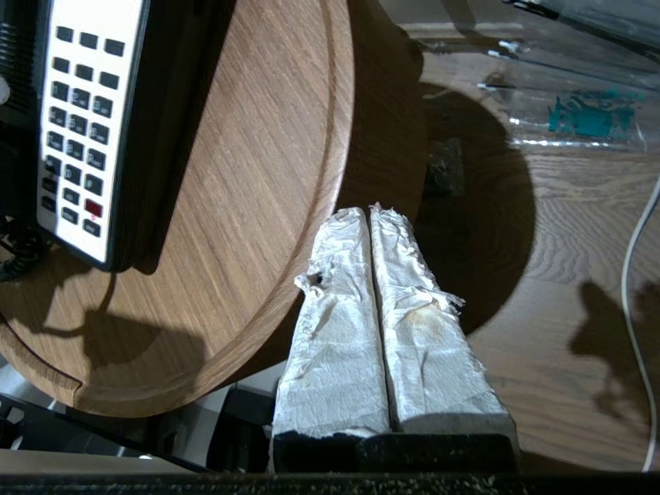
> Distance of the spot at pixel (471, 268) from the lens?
The spot at pixel (471, 268) sits about 794 millimetres away.
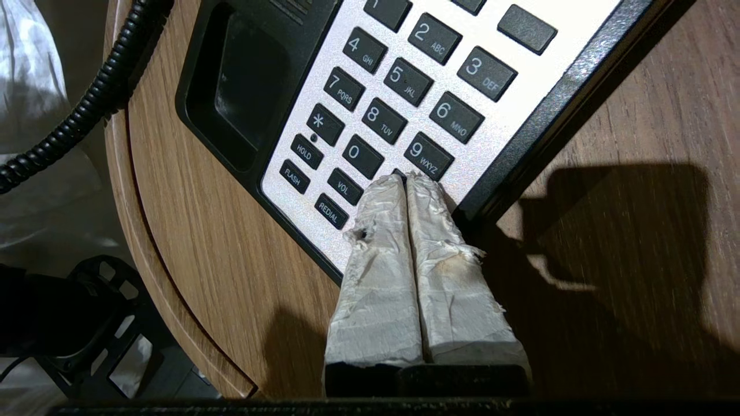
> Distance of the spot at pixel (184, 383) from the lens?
The spot at pixel (184, 383) sits about 414 millimetres away.
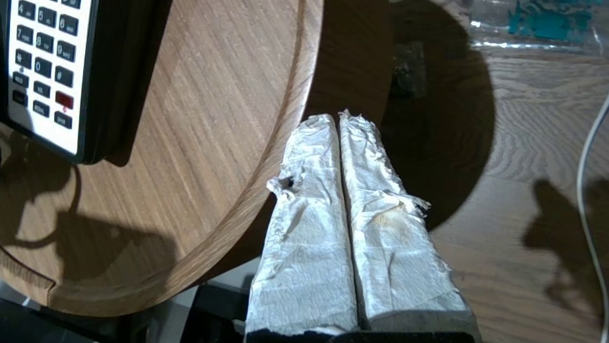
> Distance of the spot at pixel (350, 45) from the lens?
The spot at pixel (350, 45) sits about 244 millimetres away.
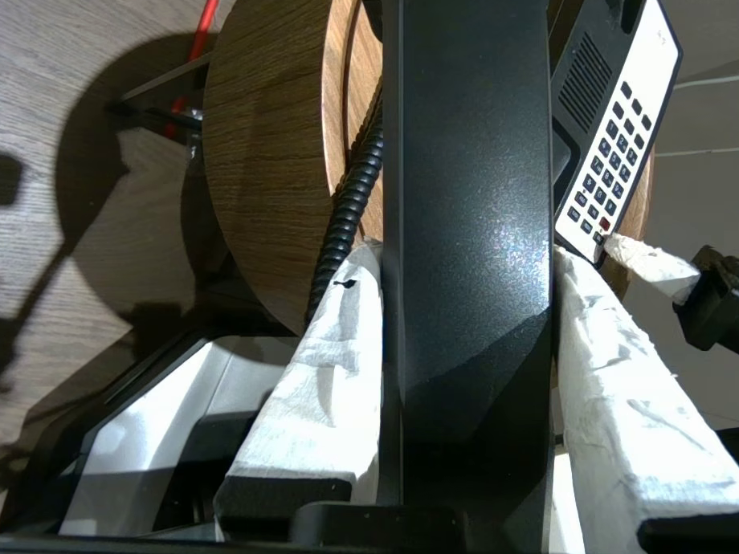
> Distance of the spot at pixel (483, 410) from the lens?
The spot at pixel (483, 410) sits about 92 millimetres away.
